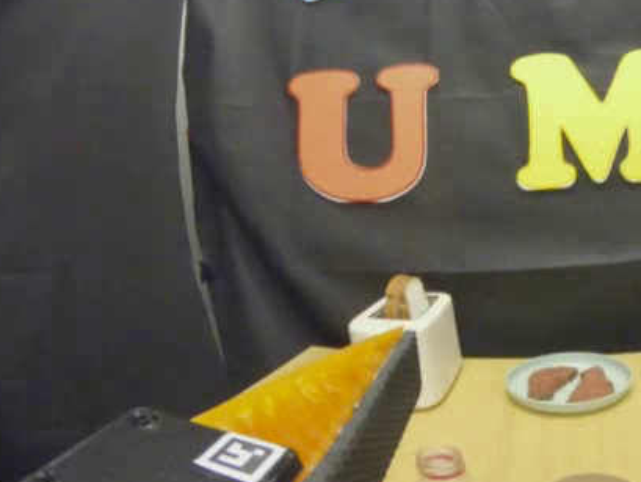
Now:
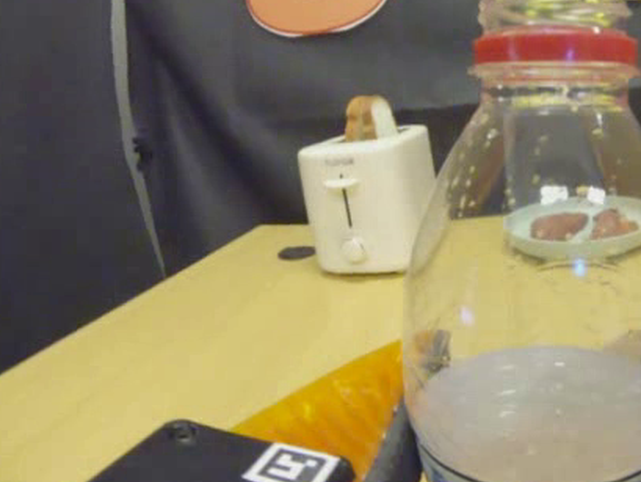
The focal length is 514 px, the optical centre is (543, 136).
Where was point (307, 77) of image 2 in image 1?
[354, 237]
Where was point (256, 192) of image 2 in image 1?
[311, 323]
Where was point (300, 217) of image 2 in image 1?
[343, 346]
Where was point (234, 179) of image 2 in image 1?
[292, 311]
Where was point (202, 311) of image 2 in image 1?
hidden
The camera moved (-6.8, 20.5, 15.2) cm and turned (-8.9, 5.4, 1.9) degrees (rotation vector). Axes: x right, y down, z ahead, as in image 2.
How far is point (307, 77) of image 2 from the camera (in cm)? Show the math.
Same point in image 1: (354, 237)
Lens distortion: too large to triangulate
Depth by eye ≈ 78.1 cm
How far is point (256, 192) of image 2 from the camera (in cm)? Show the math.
Same point in image 1: (311, 323)
Lens distortion: too large to triangulate
Depth by eye ≈ 79.2 cm
